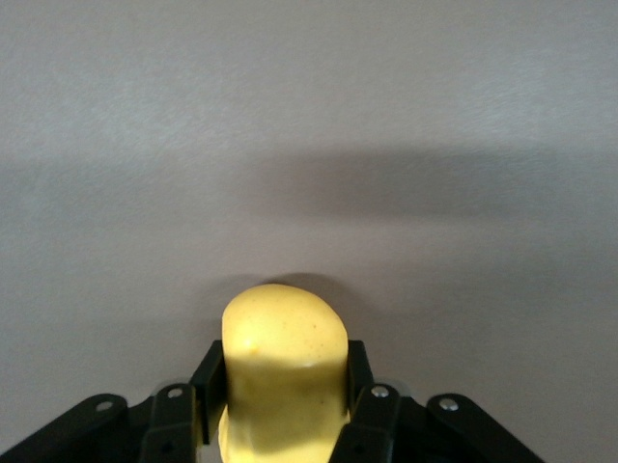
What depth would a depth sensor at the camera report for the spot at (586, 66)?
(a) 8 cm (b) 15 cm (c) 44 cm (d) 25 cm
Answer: (b) 15 cm
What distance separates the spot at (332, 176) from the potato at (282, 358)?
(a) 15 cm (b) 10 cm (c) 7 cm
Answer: (c) 7 cm
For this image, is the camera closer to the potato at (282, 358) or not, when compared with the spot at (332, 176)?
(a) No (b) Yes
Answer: (b) Yes
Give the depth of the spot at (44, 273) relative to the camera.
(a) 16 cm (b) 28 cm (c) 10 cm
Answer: (a) 16 cm
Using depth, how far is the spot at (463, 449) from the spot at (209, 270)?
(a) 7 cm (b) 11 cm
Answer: (b) 11 cm
